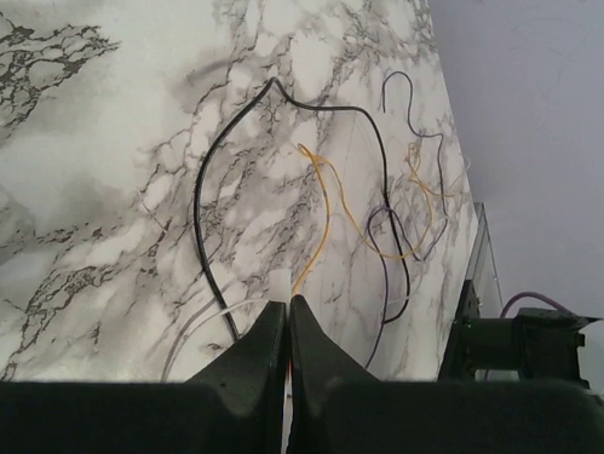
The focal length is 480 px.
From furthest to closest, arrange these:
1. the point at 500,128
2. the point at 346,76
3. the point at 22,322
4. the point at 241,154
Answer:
the point at 500,128 > the point at 346,76 > the point at 241,154 > the point at 22,322

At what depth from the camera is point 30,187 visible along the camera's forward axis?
6.05 inches

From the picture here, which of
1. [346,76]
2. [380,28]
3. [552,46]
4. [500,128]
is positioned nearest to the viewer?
[346,76]

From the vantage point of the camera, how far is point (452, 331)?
0.56m

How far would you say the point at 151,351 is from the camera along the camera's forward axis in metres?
0.19

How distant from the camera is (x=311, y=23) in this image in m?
0.34

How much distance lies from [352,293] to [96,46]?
0.769 feet

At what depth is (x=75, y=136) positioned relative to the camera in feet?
0.56

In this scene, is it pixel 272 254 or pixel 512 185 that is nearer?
pixel 272 254

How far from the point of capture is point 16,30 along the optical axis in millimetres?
156

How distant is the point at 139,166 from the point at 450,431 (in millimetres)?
183

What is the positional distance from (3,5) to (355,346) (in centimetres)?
27.9

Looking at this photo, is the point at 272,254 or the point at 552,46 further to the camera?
the point at 552,46

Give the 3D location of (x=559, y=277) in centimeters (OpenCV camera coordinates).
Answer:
(45.9, 9.1, 84.4)

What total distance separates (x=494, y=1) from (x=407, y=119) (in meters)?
0.32

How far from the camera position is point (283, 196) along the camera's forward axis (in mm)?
283

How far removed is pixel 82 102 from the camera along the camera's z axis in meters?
0.17

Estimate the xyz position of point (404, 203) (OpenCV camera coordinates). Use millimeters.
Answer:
(101, -22, 468)

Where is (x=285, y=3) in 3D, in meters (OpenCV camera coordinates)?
(-0.011, -0.146, 0.313)

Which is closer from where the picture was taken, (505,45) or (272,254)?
(272,254)

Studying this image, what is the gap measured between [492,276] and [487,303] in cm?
8.7

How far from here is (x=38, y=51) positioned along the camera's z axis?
0.16m

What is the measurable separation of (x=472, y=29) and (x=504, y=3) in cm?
5.2
